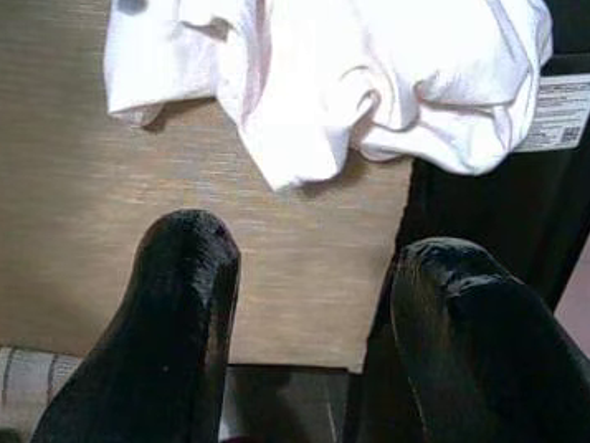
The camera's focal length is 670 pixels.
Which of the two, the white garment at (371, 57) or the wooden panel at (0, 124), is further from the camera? the wooden panel
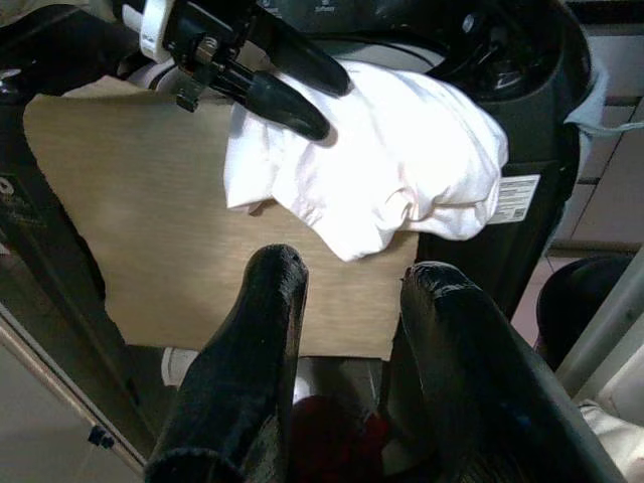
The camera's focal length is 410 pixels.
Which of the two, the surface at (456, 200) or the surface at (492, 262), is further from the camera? the surface at (492, 262)
